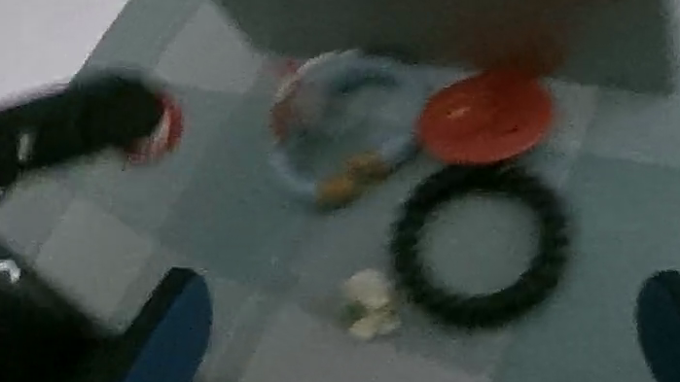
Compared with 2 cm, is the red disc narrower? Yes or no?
No.

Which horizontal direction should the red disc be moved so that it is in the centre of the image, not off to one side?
left

